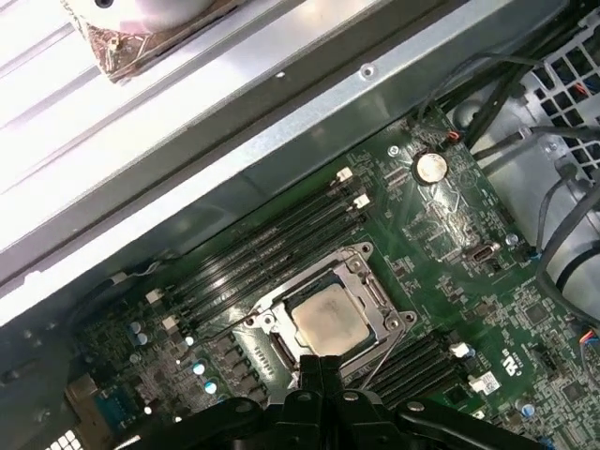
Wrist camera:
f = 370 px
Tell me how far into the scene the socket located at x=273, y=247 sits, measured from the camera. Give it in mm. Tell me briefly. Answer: Looking through the camera, the socket located at x=273, y=247 is about 255 millimetres away.
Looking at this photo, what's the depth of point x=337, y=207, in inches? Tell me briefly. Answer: Point x=337, y=207 has a depth from the camera of 10.0 inches.
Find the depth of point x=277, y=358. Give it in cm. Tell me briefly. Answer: Measured from the camera, point x=277, y=358 is 25.4 centimetres away.
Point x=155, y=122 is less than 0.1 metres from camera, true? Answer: nope
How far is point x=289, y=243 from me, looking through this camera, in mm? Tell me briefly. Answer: Point x=289, y=243 appears at a camera distance of 254 millimetres.
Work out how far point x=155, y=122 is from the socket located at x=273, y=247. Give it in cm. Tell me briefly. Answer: Point x=155, y=122 and the socket located at x=273, y=247 sit about 13.6 centimetres from each other.
